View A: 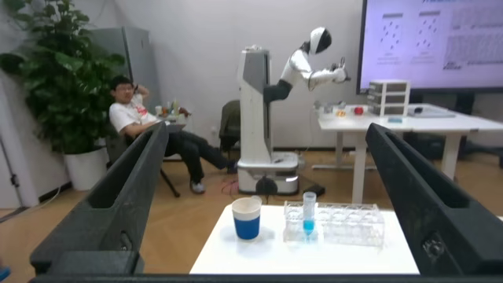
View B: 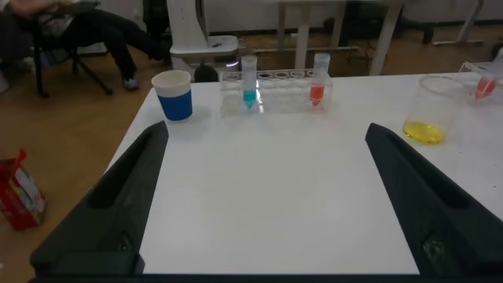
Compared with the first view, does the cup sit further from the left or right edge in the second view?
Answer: Right
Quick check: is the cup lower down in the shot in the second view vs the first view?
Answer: No
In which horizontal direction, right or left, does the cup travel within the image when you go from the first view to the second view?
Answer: Left
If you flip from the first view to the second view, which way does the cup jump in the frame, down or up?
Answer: Up
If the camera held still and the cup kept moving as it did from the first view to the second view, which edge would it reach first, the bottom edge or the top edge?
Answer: The top edge
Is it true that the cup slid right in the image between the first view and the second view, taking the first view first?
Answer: No
